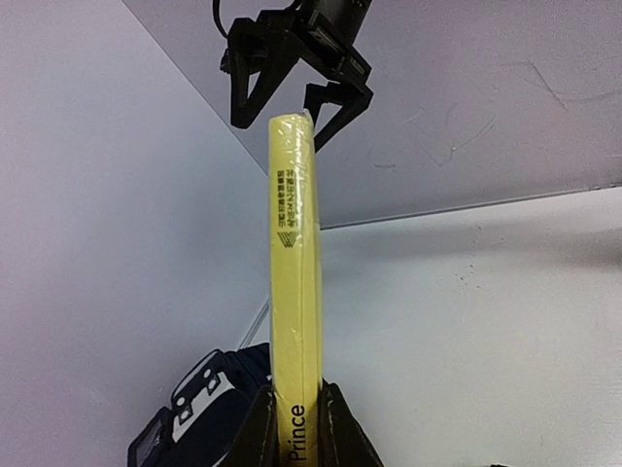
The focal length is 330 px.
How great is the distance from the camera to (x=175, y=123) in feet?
2.14

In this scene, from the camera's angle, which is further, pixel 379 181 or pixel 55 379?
pixel 379 181

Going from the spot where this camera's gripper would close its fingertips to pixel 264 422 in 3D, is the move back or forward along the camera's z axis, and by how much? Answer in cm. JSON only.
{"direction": "back", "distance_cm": 2.5}

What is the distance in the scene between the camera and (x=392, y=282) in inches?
21.42

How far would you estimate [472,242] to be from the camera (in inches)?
19.36

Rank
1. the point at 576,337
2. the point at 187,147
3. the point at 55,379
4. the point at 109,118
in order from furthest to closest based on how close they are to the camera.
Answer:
1. the point at 187,147
2. the point at 109,118
3. the point at 55,379
4. the point at 576,337

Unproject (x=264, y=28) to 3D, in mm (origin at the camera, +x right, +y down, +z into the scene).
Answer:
(-26, -138, 201)

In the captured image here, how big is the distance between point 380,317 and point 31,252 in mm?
596

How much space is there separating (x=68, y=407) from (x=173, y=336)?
25.7 cm

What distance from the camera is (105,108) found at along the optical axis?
54.4 centimetres

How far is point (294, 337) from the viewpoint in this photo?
8.0 centimetres

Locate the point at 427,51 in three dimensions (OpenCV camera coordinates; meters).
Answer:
(0.185, -0.261, 0.420)

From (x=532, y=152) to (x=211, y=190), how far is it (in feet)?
2.06

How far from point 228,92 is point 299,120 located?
0.65 m

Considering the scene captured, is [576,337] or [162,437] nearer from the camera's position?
[576,337]

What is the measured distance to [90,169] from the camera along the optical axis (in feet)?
1.71

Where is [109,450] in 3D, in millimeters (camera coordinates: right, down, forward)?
(-368, 424, 456)

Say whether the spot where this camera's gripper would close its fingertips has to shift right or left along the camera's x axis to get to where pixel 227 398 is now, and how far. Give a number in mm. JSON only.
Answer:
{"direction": "left", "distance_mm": 87}

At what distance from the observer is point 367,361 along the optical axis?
45.6cm

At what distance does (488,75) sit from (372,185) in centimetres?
33.1

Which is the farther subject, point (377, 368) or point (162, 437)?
point (377, 368)

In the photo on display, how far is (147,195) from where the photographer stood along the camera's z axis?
1.956ft

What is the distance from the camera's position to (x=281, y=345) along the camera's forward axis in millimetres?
81

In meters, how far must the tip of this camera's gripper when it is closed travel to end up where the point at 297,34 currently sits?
0.23

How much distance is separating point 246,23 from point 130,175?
46.9cm

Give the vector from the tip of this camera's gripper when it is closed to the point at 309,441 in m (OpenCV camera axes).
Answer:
(0.001, -0.005, -0.031)

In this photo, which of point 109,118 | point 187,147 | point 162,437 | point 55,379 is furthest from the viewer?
point 187,147
